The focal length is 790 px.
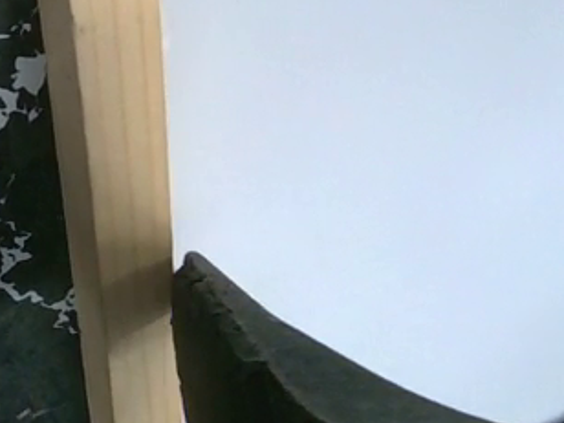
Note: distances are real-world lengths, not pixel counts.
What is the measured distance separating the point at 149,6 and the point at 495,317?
0.15 metres

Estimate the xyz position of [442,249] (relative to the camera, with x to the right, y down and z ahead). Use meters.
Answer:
(0.038, 0.009, 0.212)

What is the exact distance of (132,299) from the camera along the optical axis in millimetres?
151

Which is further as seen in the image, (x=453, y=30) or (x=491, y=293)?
(x=491, y=293)

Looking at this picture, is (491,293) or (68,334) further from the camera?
(491,293)

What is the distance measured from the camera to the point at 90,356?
0.527 feet

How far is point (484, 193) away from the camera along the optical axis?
8.25 inches

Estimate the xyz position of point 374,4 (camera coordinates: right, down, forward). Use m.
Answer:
(0.018, -0.041, 0.166)

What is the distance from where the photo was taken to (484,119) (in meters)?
0.20

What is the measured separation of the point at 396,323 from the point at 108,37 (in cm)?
12.1

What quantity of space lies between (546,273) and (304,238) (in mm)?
82

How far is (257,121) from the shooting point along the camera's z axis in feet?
0.54

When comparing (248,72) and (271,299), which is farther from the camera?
(271,299)

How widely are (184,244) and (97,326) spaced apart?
27 millimetres

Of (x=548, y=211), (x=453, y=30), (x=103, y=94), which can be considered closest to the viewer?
(x=103, y=94)

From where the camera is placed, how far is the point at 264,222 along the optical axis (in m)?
0.18

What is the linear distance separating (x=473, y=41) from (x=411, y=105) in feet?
0.06

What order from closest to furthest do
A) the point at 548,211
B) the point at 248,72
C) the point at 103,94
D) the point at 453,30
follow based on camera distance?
the point at 103,94 → the point at 248,72 → the point at 453,30 → the point at 548,211

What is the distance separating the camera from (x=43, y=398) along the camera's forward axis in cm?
17.2

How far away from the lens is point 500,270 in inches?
8.93

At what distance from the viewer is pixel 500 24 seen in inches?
7.32

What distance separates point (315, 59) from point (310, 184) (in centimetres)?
2.9

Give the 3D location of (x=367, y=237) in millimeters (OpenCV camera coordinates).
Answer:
(19, 6, 196)
